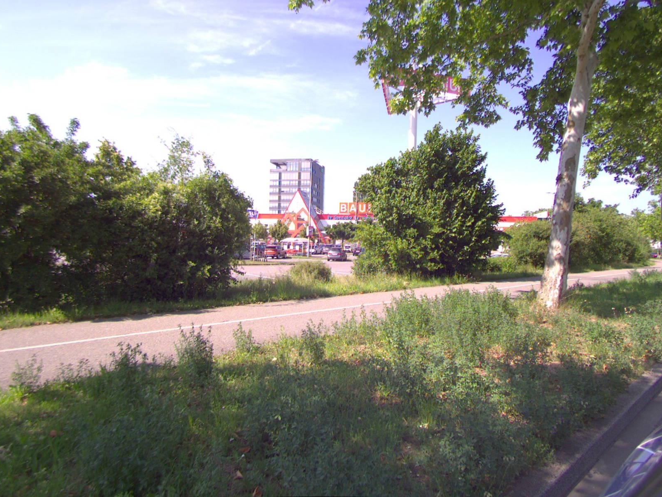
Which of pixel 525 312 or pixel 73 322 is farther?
pixel 525 312

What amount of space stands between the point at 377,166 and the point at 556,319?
45.3 feet

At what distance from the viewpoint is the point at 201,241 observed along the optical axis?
395 inches

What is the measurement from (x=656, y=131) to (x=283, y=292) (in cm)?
1697

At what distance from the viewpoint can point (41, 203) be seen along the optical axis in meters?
8.09

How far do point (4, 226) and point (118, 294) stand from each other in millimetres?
2631

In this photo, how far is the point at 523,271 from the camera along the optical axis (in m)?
21.2

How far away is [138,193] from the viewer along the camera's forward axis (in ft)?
31.4

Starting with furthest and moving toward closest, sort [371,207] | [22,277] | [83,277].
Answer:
1. [371,207]
2. [83,277]
3. [22,277]

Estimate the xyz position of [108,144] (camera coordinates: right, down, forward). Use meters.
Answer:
(-9.13, -4.11, 16.57)

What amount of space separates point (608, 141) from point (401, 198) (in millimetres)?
9689

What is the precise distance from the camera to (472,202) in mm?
17416

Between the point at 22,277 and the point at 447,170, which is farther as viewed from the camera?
the point at 447,170

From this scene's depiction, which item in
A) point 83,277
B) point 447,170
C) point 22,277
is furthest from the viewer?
point 447,170

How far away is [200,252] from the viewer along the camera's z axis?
10.1 metres

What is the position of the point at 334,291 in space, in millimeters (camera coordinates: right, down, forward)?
(114, 1224, 12068)

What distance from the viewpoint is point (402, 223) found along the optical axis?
16.5 meters

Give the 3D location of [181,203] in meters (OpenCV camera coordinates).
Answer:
(-3.72, -1.09, 10.12)

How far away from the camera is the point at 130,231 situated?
30.1 ft

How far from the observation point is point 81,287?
9.48 metres

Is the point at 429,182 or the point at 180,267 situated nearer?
the point at 180,267

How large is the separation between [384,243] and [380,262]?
0.95 metres

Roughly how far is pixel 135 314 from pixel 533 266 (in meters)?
22.1
